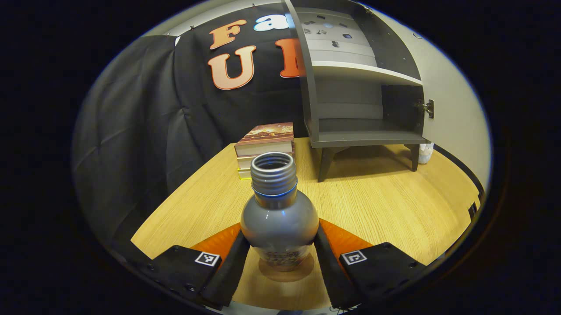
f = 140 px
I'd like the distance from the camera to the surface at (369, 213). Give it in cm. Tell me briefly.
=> 26.1 cm.
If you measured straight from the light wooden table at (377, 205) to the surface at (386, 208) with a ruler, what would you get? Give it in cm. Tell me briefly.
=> 2.9 cm
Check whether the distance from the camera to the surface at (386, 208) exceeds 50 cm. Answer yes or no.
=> No.
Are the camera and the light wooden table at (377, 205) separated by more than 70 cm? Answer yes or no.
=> No.
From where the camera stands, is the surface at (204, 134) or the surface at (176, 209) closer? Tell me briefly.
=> The nearer one is the surface at (176, 209).
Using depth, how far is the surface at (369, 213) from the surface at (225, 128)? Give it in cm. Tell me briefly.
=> approx 90.5 cm
